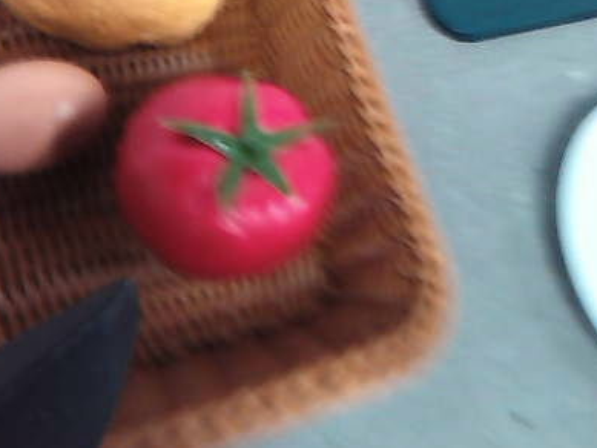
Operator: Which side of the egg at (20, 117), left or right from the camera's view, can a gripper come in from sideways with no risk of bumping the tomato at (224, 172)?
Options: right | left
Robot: left
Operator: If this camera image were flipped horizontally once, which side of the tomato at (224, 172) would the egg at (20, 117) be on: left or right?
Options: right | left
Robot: right
